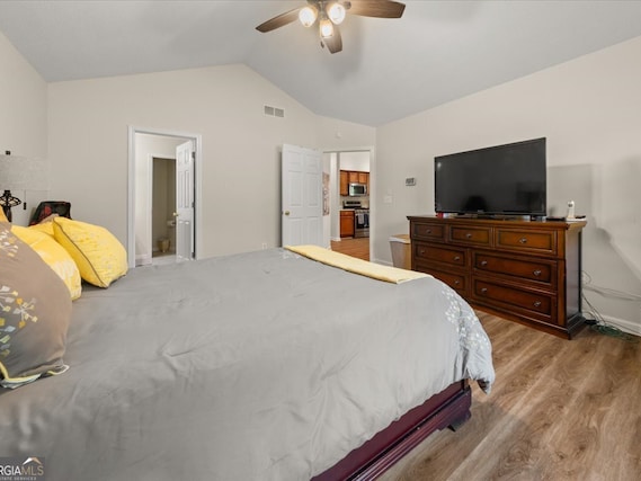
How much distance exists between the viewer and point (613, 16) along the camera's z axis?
2.22m

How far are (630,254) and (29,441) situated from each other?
11.9 ft

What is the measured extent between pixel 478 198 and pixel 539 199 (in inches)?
23.6

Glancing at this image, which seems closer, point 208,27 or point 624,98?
point 624,98

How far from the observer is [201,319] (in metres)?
1.07

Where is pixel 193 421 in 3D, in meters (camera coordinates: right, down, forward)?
(-0.30, 0.44, 0.75)

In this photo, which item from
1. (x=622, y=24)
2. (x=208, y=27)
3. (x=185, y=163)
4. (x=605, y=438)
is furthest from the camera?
(x=185, y=163)

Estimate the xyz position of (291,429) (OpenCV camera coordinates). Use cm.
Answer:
(-8, 55, 89)

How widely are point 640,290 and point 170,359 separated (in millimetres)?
3391

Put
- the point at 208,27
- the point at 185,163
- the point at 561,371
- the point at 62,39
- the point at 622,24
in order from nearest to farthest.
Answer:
the point at 561,371 → the point at 622,24 → the point at 62,39 → the point at 208,27 → the point at 185,163

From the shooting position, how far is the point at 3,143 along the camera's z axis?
2494 millimetres

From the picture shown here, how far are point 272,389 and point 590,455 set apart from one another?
1476mm

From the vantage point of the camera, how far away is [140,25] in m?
2.85

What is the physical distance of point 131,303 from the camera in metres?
1.27

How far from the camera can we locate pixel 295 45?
3.64m

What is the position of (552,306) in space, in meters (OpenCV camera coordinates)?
(1.92, 0.55, 2.43)

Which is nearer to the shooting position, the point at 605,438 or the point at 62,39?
the point at 605,438

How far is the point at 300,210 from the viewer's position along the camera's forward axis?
498cm

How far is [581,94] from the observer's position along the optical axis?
2660 mm

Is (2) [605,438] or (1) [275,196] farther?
(1) [275,196]

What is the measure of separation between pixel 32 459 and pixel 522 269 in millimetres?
3102

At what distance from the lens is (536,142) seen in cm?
256

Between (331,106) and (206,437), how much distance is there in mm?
4841
